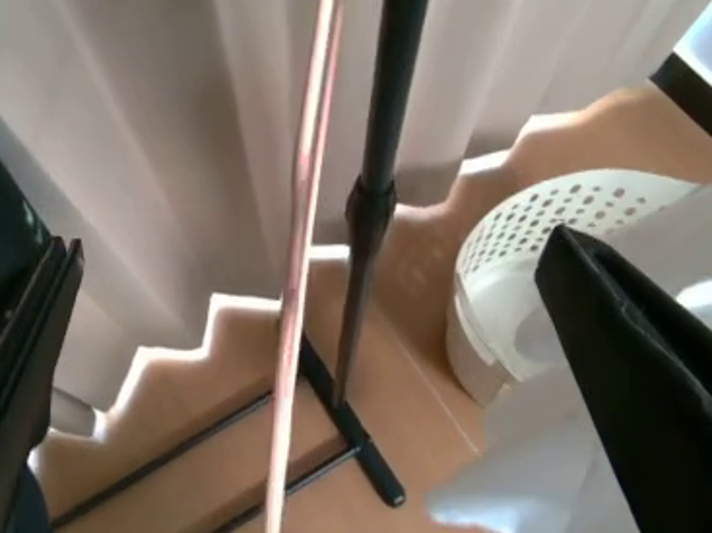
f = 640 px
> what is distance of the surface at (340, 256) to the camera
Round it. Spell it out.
One hundred thirty-four centimetres
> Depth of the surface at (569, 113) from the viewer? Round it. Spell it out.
One hundred fifty-three centimetres
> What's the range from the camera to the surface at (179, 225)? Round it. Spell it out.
Ninety-two centimetres
